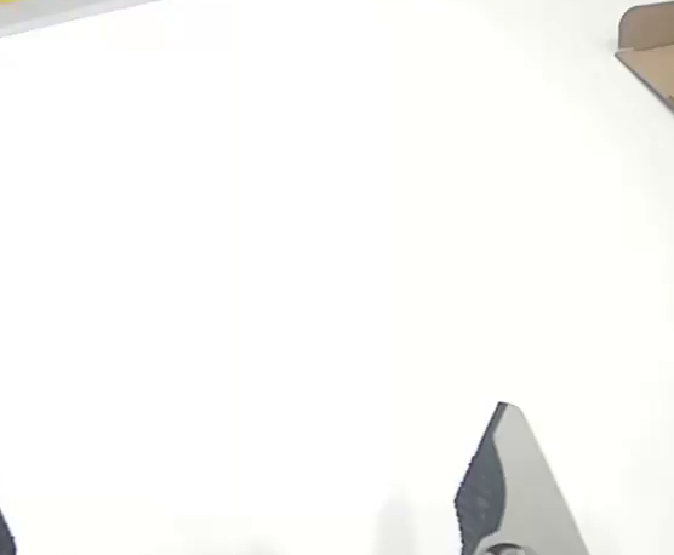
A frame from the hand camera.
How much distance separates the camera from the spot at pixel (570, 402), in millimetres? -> approx. 217 mm
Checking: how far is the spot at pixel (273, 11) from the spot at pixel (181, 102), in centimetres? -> approx. 10.2 cm
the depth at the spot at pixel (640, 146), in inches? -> approx. 12.1 in
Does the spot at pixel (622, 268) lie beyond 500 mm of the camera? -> no
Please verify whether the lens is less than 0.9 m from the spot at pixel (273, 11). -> yes
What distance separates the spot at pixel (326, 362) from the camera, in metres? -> approx. 0.222 m
